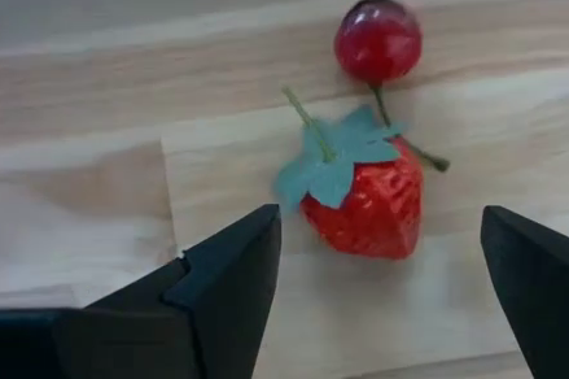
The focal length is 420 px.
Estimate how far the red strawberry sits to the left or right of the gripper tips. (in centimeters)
0.5 left

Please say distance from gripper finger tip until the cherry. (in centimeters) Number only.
4.8

